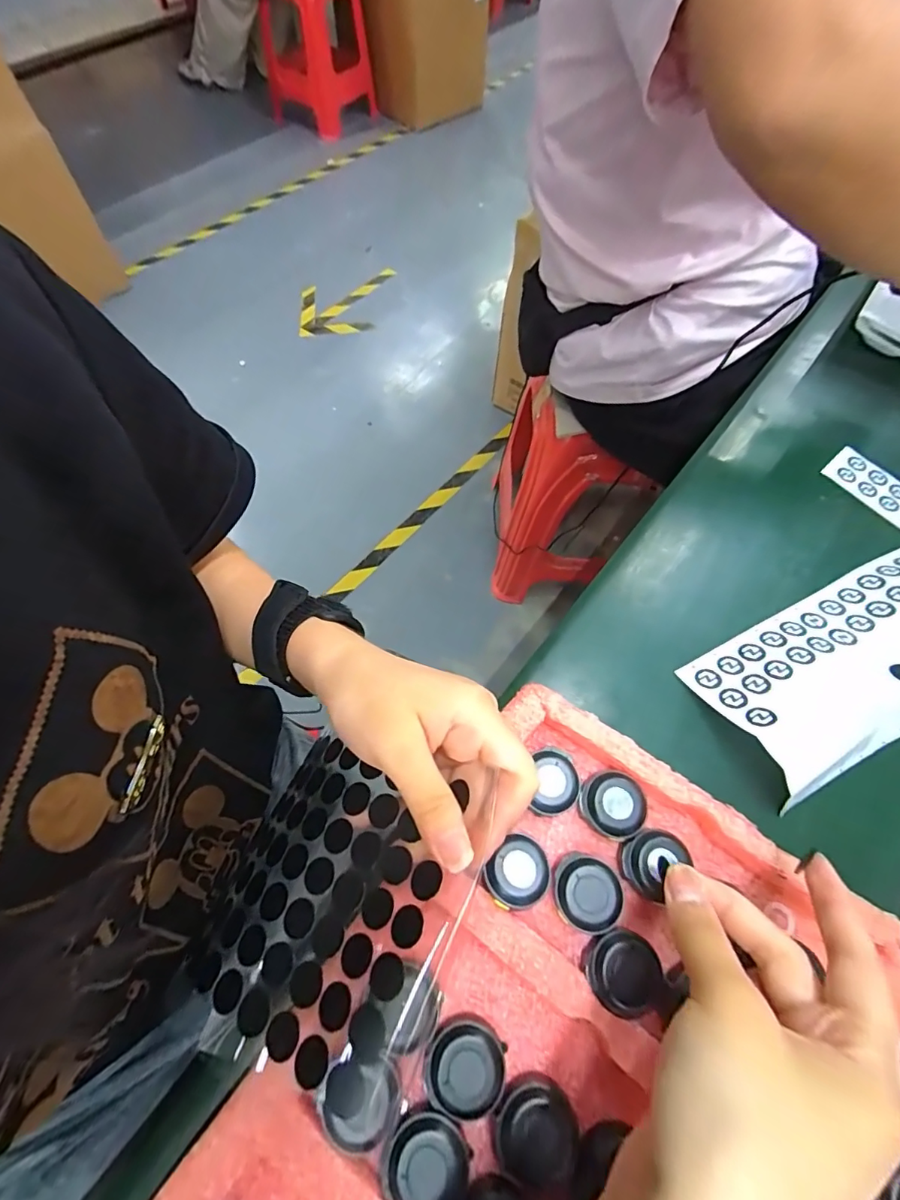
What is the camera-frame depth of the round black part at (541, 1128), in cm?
18.3
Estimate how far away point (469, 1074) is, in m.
0.183
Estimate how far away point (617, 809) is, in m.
0.227
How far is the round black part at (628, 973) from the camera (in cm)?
20.6
